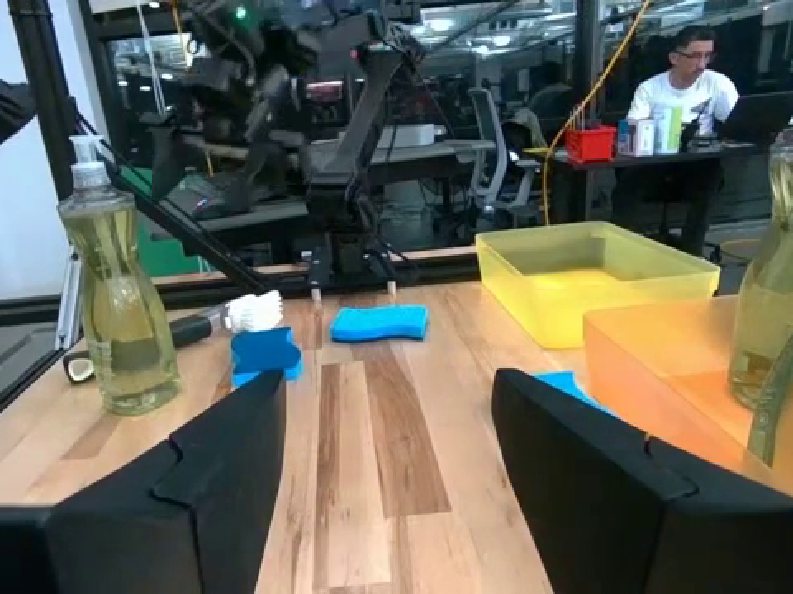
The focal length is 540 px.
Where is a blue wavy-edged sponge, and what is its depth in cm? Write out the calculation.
Pixel: (265, 352)
Edges: (232, 360), (299, 352)
Span in the image = sqrt((299 - 232)^2 + (360 - 352)^2) = 67 px
Physical span ≈ 7.2 cm
Distance from the camera = focal length * physical span / span in the image = 540 * 7.2 / 67 = 58.0 cm
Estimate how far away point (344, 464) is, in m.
0.400
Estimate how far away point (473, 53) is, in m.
3.428
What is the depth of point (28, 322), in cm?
78.9
